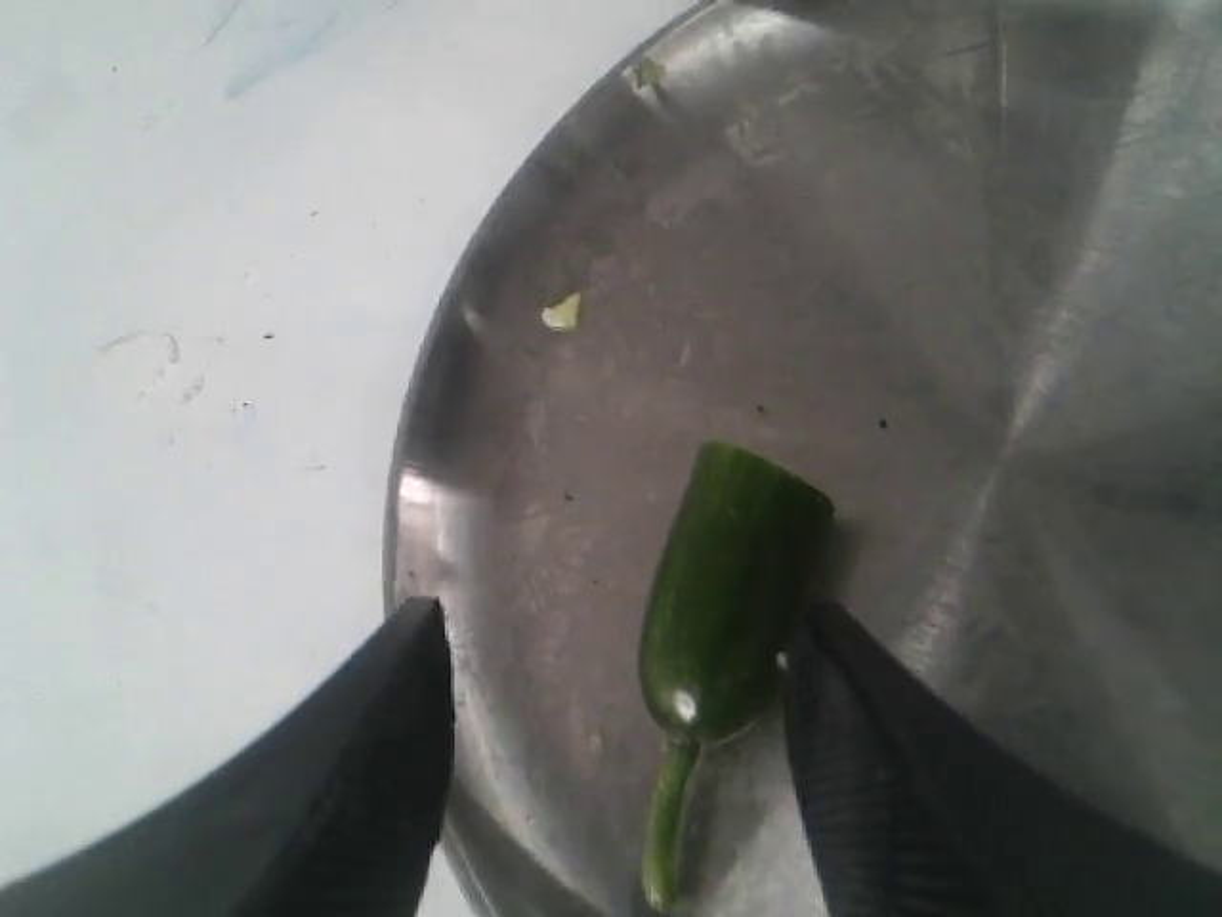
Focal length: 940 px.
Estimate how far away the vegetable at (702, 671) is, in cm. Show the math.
Physical size ≈ 7.8 cm
Opposite edges: (643, 854), (771, 462)
Size in the image = sqrt((771 - 643)^2 + (854 - 462)^2) = 412 px
Distance from the camera = focal length * physical size / size in the image = 940 * 7.8 / 412 = 17.8 cm
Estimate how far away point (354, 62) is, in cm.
30.0
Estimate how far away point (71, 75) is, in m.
0.36
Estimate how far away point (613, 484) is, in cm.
20.9
